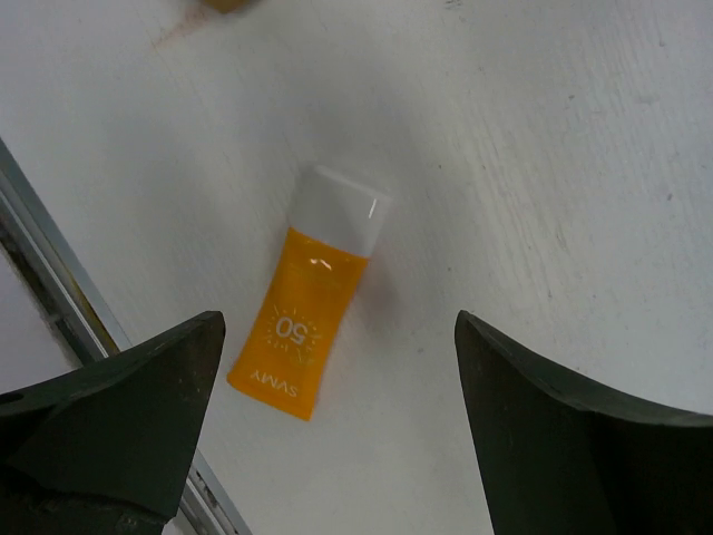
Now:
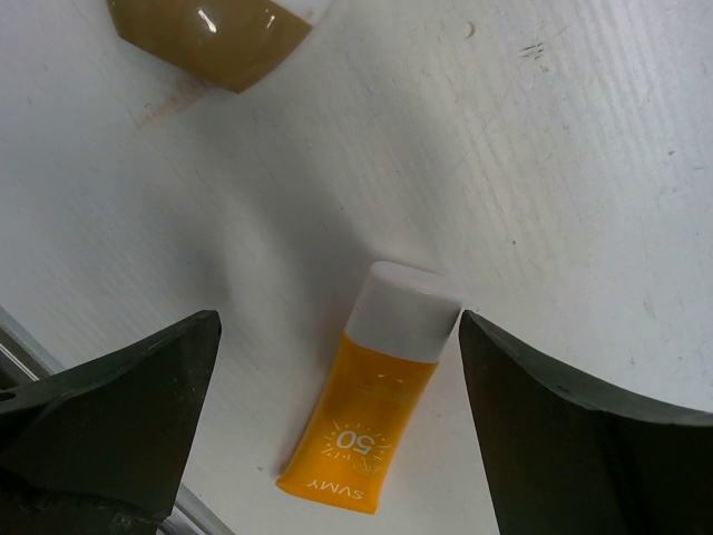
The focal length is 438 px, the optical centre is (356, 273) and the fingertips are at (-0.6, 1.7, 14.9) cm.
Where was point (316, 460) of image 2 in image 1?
[258, 348]
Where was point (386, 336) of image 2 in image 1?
[321, 224]
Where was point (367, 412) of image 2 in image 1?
[301, 298]
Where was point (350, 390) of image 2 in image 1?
[287, 273]
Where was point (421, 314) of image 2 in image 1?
[355, 208]
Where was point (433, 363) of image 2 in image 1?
[365, 258]
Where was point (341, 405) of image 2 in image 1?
[280, 288]
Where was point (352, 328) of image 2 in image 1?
[294, 215]
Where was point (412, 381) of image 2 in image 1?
[342, 270]
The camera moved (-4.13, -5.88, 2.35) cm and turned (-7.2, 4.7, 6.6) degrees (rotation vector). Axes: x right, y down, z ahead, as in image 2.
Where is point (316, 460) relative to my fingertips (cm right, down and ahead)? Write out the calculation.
Match in image 1: (258, 348)
Lens distortion: small
With the camera's turn undone = (258, 348) rotated by (7.2, -4.7, -6.6) degrees = (228, 306)
Disparity in y = 306 - 460 = -154 px
Pixels from centre = 306 - 273 = 33 px
Depth = (focal length · move down - pixels from centre · move ahead) / disparity = (438 · (-5.88) - 33 · 2.35) / (-154) = (-2575.44 - 77.55) / (-154) = -2652.99 / (-154) = 17.2 cm
Right of the camera = (x - centre x) · depth / focal length = (316 - 356) · 17.2 / 438 = -1.6 cm
Down from the camera = (y - centre y) · depth / focal length = (460 - 273) · 17.2 / 438 = 7.3 cm
Offset = (right, down, depth) - fingertips = (-1.6, 7.3, 17.2) - (-0.6, 1.7, 14.9) = (-1.0, 5.6, 2.3) cm
Between the fingers? no
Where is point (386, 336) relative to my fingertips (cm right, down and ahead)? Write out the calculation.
Match in image 1: (321, 224)
Lens distortion: small
With the camera's turn undone = (321, 224) rotated by (7.2, -4.7, -6.6) degrees = (275, 173)
Disparity in y = 173 - 336 = -163 px
Pixels from centre = 173 - 273 = -100 px
Depth = (focal length · move down - pixels from centre · move ahead) / disparity = (438 · (-5.88) - (-100) · 2.35) / (-163) = (-2575.44 - (-235)) / (-163) = -2340.44 / (-163) = 14.4 cm
Right of the camera = (x - centre x) · depth / focal length = (386 - 356) · 14.4 / 438 = 1.0 cm
Down from the camera = (y - centre y) · depth / focal length = (336 - 273) · 14.4 / 438 = 2.1 cm
Offset = (right, down, depth) - fingertips = (1.0, 2.1, 14.4) - (-0.6, 1.7, 14.9) = (1.6, 0.4, -0.5) cm
Between the fingers? yes
